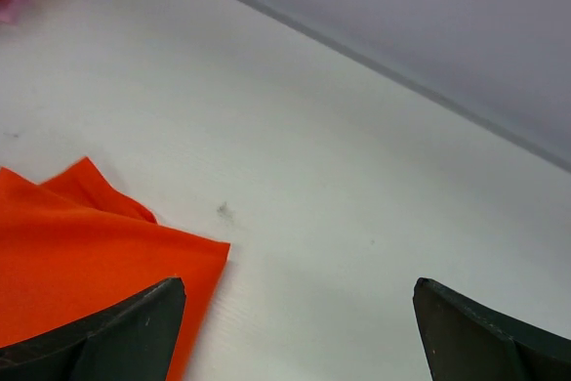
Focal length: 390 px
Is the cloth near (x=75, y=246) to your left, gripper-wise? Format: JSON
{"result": true}
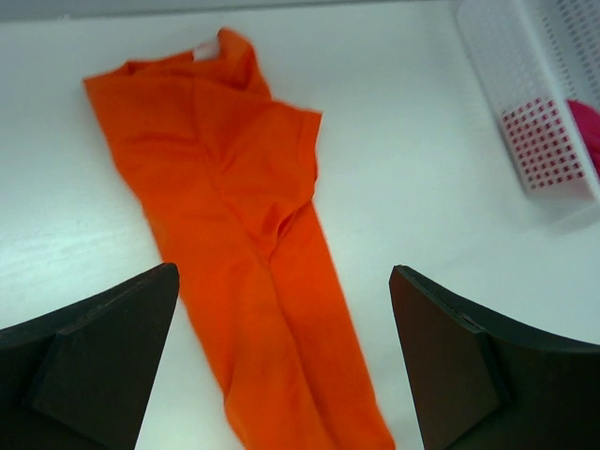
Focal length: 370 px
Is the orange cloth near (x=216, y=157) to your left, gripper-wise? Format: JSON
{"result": true}
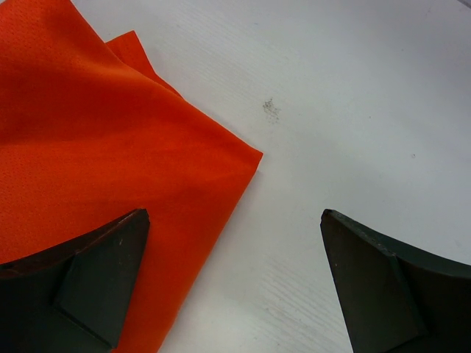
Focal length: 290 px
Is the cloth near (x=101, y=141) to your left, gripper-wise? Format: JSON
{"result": true}
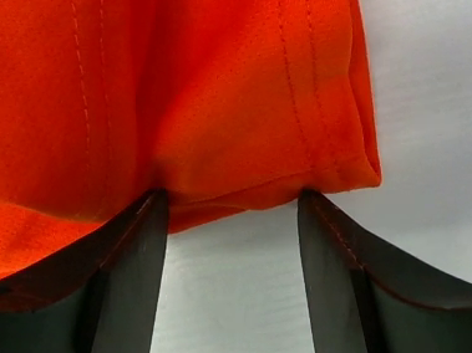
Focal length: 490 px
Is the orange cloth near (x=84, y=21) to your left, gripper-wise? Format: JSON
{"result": true}
